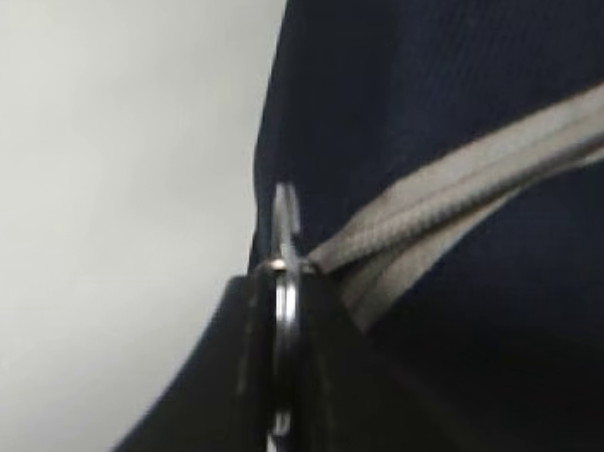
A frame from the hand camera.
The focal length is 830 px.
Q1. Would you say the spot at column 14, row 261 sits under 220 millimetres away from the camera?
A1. no

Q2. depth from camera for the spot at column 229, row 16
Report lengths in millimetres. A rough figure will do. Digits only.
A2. 408

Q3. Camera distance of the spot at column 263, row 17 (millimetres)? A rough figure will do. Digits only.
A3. 405

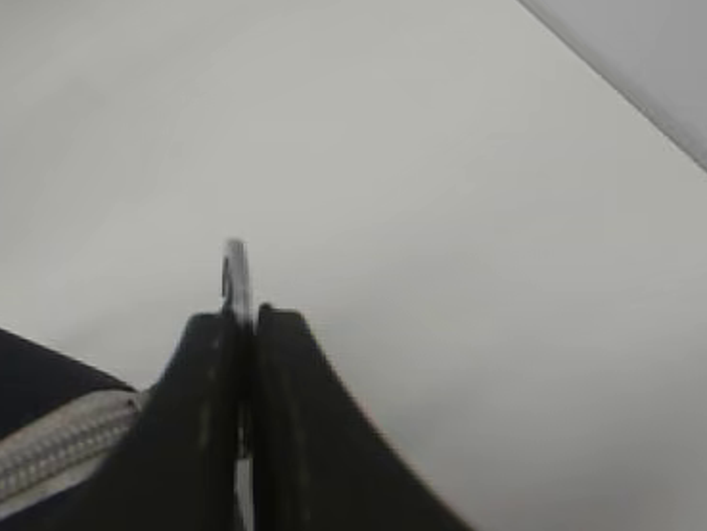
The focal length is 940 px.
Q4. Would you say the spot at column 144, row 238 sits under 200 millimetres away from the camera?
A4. no

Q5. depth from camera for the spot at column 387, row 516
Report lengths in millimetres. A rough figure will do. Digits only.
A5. 77

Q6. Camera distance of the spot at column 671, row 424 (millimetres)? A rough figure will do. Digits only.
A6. 340

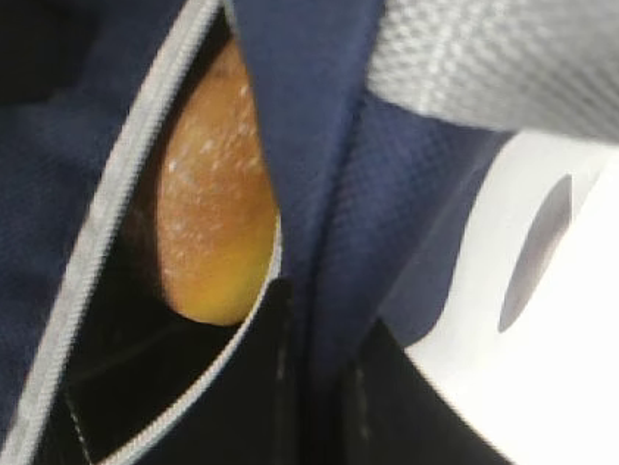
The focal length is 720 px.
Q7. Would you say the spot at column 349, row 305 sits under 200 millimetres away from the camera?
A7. yes

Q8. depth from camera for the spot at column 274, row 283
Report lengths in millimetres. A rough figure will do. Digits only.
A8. 116

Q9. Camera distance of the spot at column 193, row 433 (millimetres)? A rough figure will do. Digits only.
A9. 78

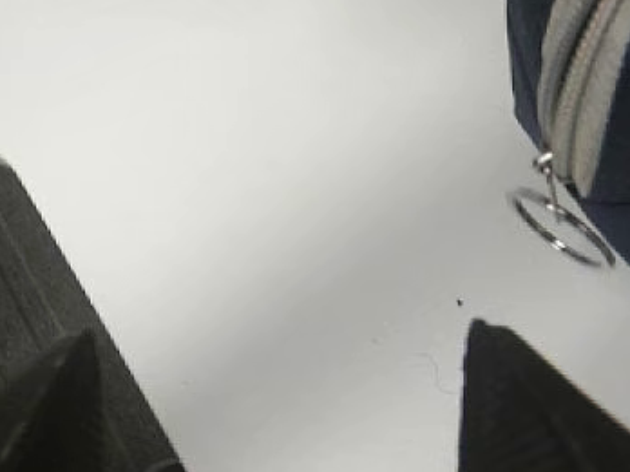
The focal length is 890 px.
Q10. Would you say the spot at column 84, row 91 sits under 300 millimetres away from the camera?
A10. no

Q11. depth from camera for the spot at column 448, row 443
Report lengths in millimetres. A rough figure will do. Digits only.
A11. 273

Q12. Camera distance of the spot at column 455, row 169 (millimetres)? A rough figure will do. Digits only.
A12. 310

